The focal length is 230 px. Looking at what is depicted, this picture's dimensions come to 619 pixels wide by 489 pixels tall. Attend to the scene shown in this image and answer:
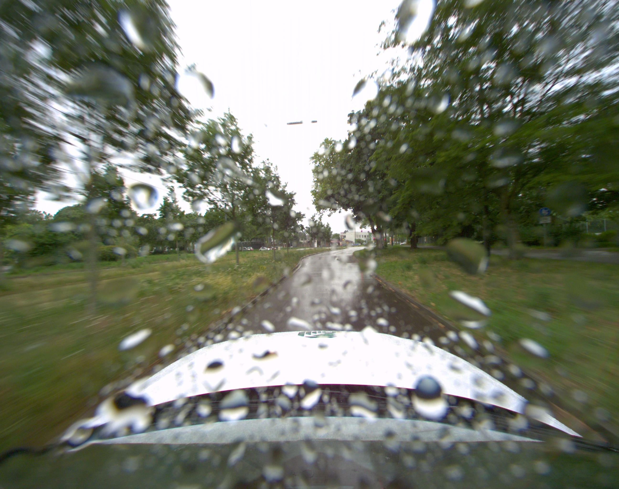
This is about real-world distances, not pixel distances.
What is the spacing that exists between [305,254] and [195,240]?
36888mm

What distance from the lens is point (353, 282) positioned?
30.5 feet

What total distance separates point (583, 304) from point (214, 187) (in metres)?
10.7

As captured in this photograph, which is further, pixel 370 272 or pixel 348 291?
pixel 370 272

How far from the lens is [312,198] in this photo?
2996 cm

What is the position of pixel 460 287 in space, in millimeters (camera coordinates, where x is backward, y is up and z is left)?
(-6358, -1189, -4020)

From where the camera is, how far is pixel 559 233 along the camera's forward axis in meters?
15.4

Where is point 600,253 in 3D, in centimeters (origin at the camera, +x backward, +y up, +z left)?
(-1034, -47, -1283)

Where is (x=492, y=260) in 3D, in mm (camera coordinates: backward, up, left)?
(-9374, -695, -7213)

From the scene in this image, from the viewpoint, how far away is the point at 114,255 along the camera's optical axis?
26.6 m

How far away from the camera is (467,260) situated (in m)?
10.4

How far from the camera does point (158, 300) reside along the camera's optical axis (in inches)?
200

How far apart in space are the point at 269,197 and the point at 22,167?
12774mm

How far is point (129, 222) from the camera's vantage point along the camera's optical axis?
1612 centimetres

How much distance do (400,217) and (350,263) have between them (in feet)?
16.8

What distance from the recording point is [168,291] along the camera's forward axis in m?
5.98

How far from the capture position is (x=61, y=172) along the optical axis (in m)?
3.82

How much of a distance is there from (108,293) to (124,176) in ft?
11.2

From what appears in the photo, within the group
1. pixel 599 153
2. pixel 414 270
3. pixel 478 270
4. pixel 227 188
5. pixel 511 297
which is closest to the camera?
pixel 511 297

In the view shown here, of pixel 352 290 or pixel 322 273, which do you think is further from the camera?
pixel 322 273

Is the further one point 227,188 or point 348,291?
point 227,188

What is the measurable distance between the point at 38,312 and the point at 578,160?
45.1 feet

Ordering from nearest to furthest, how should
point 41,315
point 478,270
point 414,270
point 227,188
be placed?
point 41,315
point 478,270
point 414,270
point 227,188
